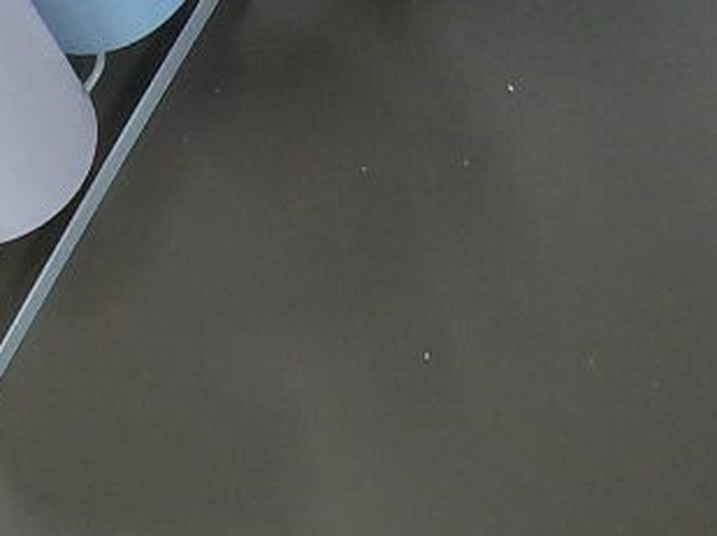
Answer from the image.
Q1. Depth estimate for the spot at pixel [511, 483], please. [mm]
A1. about 397 mm

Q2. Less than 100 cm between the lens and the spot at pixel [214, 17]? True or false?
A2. true

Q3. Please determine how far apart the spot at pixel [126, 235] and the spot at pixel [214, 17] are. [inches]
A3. about 3.8 in

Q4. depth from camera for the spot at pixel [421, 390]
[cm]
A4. about 40.5 cm

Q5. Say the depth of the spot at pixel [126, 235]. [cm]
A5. about 42.0 cm

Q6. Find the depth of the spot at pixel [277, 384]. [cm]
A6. about 40.6 cm

